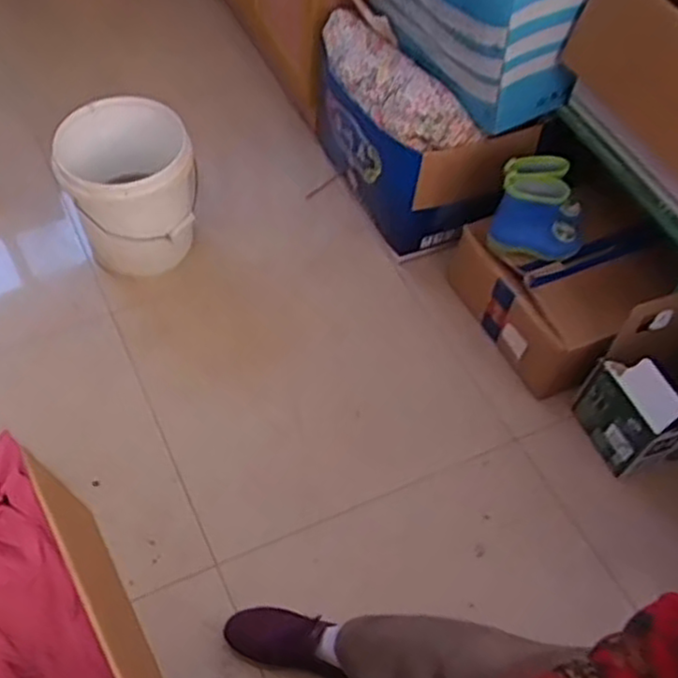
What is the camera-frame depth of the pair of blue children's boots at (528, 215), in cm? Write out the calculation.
Opposite edges: (534, 155), (534, 261)
True size across the line of sight ≈ 19.2 cm
Apparent size = 261 - 155 = 106 px
Focal length ≈ 720 px
Distance = focal length · true size / apparent size = 720 · 19.2 / 106 = 130.4 cm
